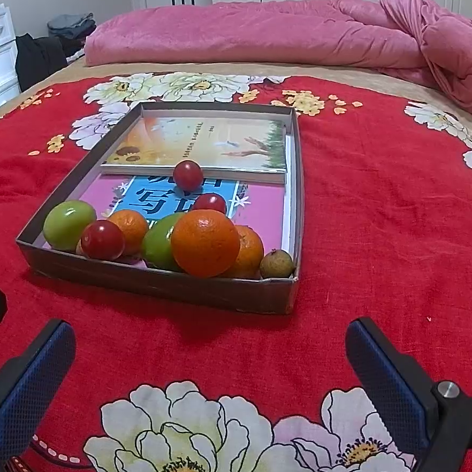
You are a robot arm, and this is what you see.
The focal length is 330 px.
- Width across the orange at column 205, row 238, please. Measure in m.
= 0.041
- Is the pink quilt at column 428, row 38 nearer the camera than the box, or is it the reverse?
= box
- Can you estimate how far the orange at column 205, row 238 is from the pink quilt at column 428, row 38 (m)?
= 0.677
